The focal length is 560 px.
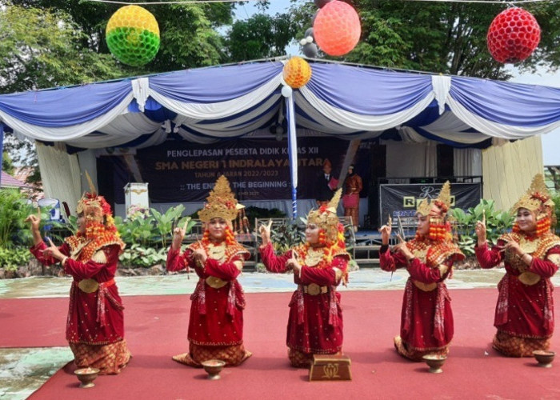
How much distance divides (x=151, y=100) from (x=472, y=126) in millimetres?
5514

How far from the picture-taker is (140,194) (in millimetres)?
10242

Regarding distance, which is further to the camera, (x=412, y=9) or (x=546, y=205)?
(x=412, y=9)

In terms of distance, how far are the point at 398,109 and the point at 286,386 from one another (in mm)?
6621

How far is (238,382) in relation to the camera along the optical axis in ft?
12.6

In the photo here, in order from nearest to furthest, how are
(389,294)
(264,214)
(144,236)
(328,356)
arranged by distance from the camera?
(328,356) → (389,294) → (144,236) → (264,214)

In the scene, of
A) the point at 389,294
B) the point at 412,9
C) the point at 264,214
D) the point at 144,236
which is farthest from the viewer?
the point at 412,9

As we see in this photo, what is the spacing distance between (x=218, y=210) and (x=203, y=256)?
0.38m

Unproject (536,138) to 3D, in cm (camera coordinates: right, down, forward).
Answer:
(561, -136, 1221)

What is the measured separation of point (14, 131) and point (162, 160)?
12.1 ft

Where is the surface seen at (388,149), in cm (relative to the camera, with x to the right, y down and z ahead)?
(255, -120, 1316)

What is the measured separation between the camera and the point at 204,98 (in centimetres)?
941

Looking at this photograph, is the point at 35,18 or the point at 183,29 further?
the point at 183,29

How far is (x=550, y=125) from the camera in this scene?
979 cm

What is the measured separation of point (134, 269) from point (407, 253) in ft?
19.2

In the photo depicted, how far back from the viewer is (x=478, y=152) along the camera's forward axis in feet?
41.5

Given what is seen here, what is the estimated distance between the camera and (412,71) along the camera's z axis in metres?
10.4

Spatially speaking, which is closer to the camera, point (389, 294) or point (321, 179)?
point (389, 294)

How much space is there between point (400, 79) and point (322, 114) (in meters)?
1.47

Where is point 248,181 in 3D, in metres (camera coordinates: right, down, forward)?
(-0.73, -0.44, 12.96)

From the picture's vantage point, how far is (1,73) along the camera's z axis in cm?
1554

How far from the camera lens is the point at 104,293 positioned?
13.2 ft

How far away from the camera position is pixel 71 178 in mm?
12234
